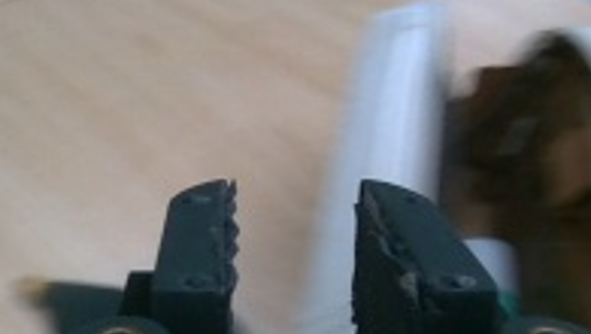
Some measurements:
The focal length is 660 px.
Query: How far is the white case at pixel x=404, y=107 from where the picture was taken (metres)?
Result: Approx. 0.193 m
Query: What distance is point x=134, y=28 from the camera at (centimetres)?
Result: Approx. 40.9 cm
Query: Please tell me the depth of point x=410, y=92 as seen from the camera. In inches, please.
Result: Approx. 7.8 in
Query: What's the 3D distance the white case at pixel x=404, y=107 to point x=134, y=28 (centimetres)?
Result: Approx. 26.3 cm
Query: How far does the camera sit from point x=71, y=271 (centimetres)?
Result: Approx. 27.6 cm
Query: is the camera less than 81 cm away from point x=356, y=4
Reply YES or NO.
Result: YES
